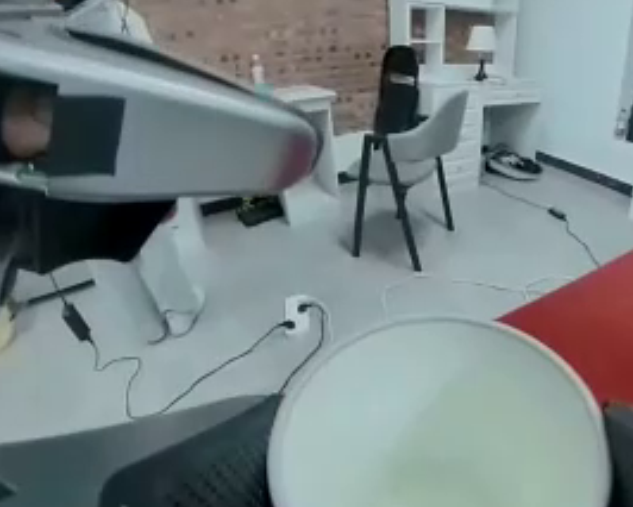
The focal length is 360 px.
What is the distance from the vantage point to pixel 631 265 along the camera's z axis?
0.831 feet

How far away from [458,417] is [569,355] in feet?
0.580

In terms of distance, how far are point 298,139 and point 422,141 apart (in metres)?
1.363

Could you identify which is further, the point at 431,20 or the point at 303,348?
the point at 431,20

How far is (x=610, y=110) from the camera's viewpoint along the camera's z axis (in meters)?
1.815

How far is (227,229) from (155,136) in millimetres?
2305

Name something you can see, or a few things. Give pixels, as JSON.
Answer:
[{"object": "cup", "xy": [443, 465]}]

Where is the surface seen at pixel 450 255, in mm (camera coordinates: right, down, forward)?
(653, 17, 1691)

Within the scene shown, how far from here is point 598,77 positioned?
1.813 m

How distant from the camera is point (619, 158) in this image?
186.0 centimetres

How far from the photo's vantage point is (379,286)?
159.4 cm

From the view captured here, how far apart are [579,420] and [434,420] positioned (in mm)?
36

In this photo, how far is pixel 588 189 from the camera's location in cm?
203.3

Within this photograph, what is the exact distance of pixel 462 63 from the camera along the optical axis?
93.20 inches

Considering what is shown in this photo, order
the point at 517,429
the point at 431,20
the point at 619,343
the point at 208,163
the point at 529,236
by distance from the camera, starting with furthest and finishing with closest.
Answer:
1. the point at 431,20
2. the point at 529,236
3. the point at 619,343
4. the point at 208,163
5. the point at 517,429

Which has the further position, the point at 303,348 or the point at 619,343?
the point at 303,348

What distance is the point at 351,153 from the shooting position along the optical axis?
257.8 cm

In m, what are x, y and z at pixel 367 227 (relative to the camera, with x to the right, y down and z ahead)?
(0.284, -0.148, 2.050)
